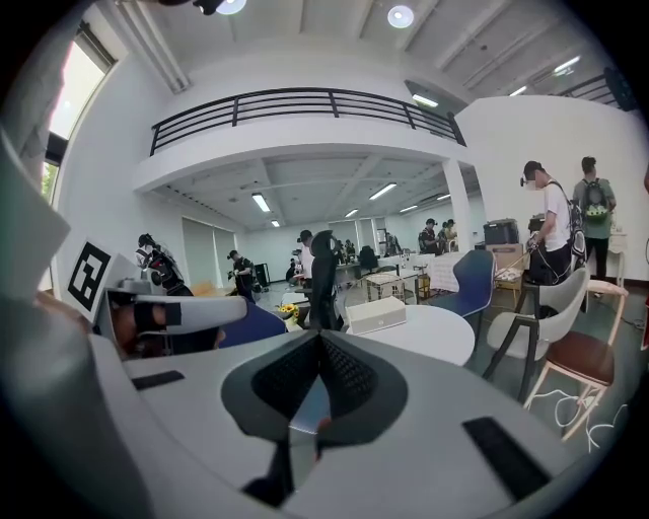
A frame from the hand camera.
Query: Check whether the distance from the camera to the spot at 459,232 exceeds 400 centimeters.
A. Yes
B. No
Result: B
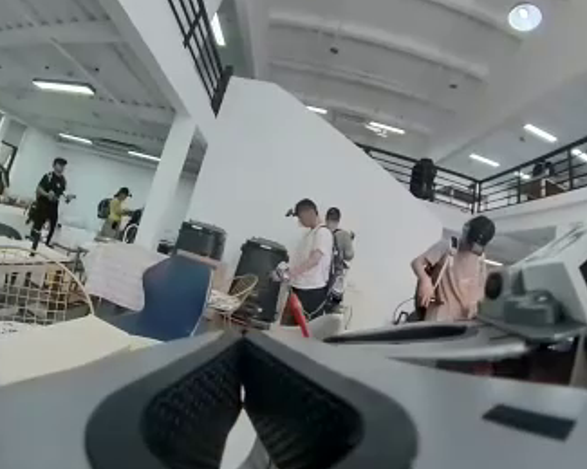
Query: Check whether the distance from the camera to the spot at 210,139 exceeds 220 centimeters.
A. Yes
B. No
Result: A
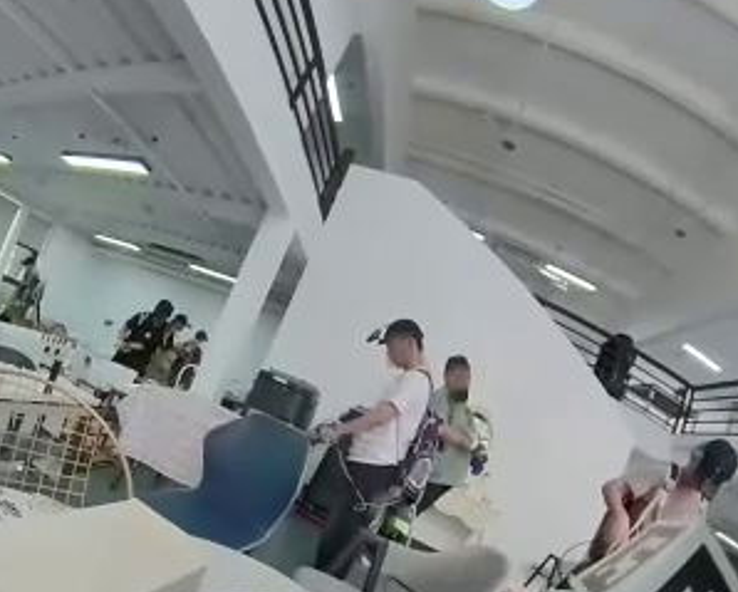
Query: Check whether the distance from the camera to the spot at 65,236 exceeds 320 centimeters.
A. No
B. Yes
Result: B
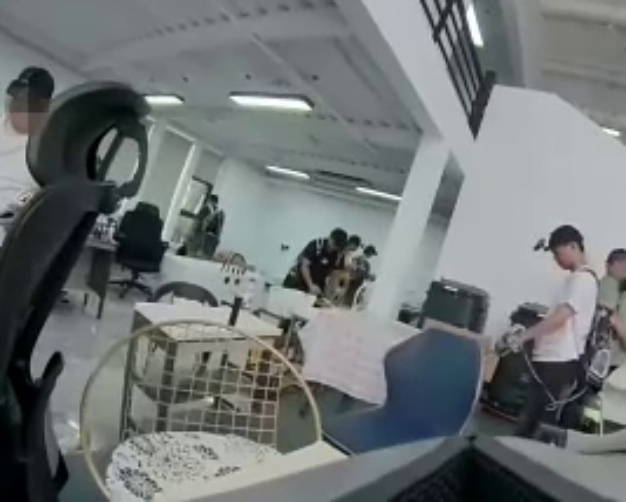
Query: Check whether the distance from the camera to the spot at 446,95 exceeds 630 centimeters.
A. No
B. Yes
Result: A
